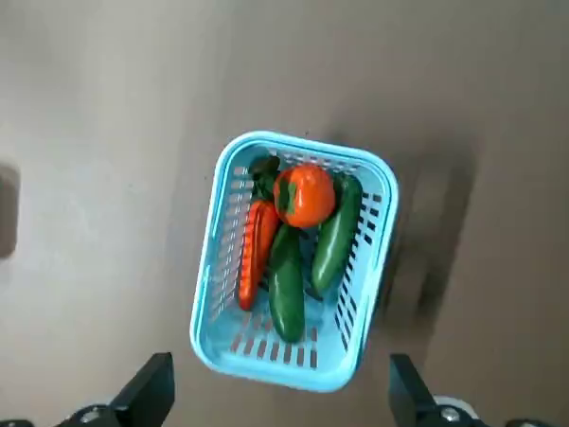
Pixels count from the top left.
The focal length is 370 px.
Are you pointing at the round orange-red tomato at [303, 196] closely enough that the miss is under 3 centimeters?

no

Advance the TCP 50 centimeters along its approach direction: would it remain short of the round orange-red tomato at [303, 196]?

no

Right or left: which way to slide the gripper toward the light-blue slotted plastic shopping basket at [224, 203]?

It's left for the light-blue slotted plastic shopping basket at [224, 203].

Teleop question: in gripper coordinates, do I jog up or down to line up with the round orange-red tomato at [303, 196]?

For pointing at the round orange-red tomato at [303, 196], the required vertical shift in the gripper's frame is up.

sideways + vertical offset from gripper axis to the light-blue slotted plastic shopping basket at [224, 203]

The in-plane displacement from the gripper axis to the light-blue slotted plastic shopping basket at [224, 203] amounts to 0.080 meters left and 0.054 meters up.

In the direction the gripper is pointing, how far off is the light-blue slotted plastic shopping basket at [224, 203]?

Around 0.258 meters forward.

